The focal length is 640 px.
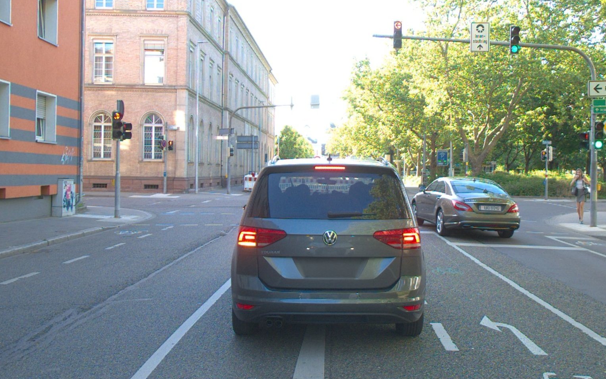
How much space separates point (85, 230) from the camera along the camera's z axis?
52.4ft

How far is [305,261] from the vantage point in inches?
213

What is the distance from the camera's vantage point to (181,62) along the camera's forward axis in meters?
37.9

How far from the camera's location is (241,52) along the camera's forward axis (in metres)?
57.8

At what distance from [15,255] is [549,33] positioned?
3525cm

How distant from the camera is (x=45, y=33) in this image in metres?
19.3

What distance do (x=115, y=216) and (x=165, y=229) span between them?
4.81 meters

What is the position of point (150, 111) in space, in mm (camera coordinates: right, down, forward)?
(-8959, -4403, 38150)

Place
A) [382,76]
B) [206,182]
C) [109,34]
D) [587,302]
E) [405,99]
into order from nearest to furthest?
[587,302] < [109,34] < [206,182] < [405,99] < [382,76]

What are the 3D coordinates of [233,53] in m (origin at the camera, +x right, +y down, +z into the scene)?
(-5.76, -10.72, 53.04)

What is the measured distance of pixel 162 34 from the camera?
3800 centimetres

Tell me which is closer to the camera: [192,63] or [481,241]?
[481,241]

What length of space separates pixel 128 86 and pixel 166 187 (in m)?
6.10

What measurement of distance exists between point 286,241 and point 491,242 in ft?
33.5

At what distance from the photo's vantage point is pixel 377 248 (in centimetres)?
529

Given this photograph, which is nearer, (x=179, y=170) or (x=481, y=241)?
(x=481, y=241)

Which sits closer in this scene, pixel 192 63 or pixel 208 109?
pixel 192 63

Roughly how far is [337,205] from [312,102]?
36.3m

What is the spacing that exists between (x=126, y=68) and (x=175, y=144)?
513 centimetres

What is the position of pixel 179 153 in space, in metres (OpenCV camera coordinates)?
(-7.21, -2.03, 38.03)

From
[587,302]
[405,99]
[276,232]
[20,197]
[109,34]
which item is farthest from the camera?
[405,99]

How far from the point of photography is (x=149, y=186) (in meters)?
38.6

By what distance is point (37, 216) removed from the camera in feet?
61.2
